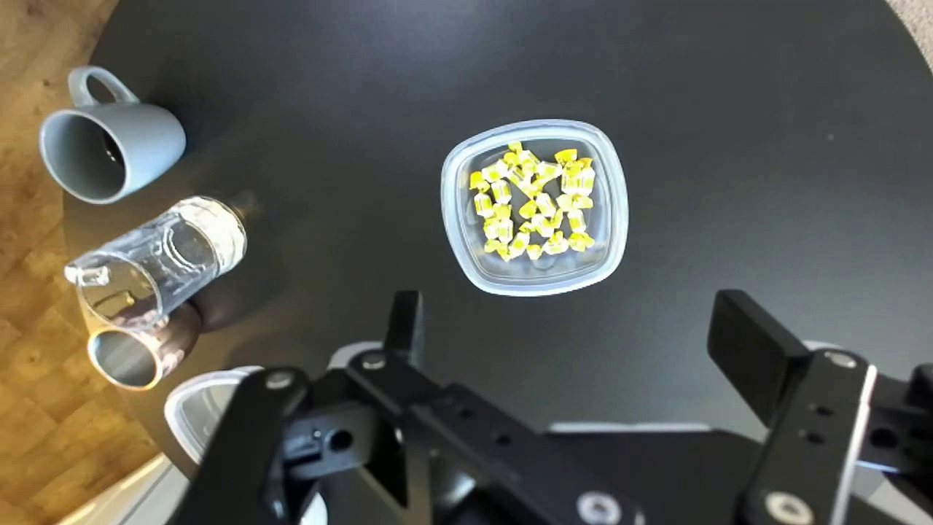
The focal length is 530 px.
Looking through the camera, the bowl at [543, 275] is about 59.5 centimetres away.
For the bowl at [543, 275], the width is 18.6 centimetres.
